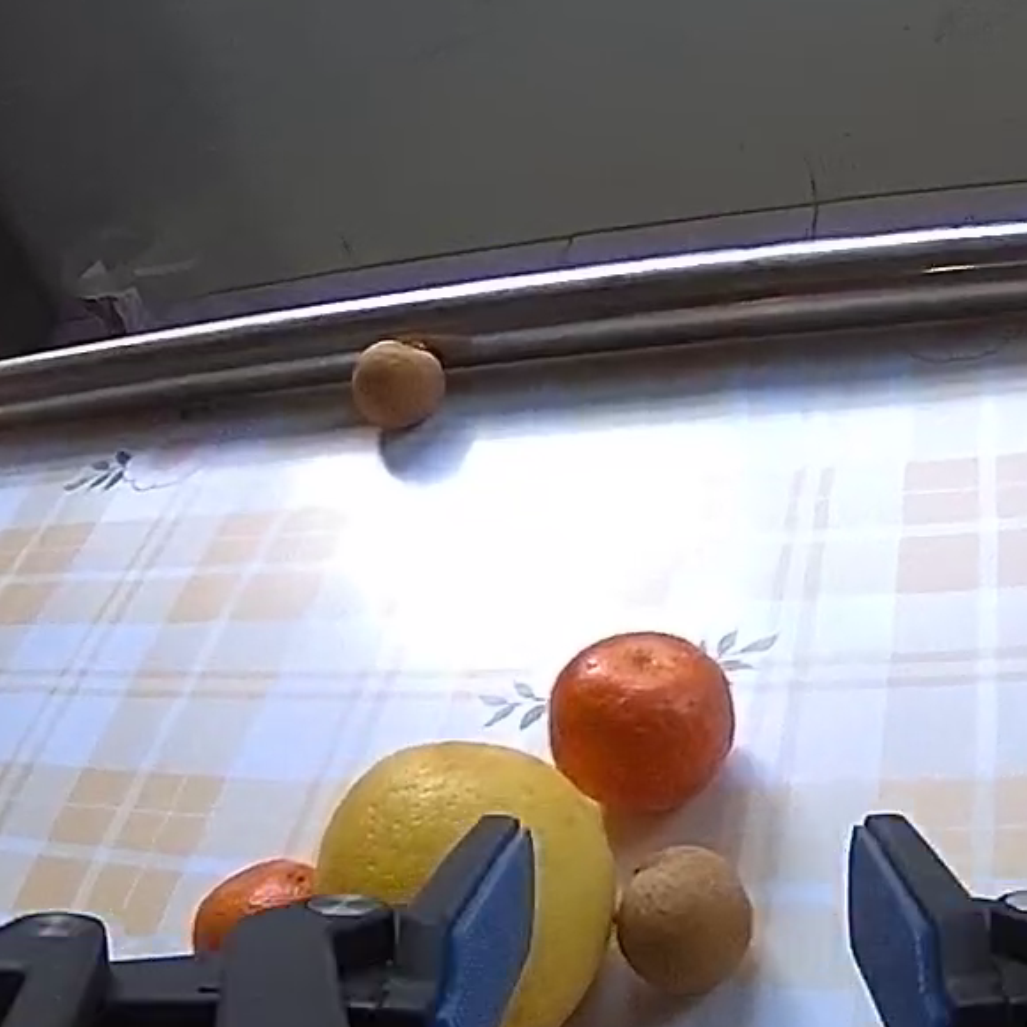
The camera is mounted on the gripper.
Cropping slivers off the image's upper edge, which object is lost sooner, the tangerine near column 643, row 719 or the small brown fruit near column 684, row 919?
the tangerine
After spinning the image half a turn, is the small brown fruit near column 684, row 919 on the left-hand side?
yes
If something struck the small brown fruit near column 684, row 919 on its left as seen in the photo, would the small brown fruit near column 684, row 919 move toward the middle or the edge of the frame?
the edge
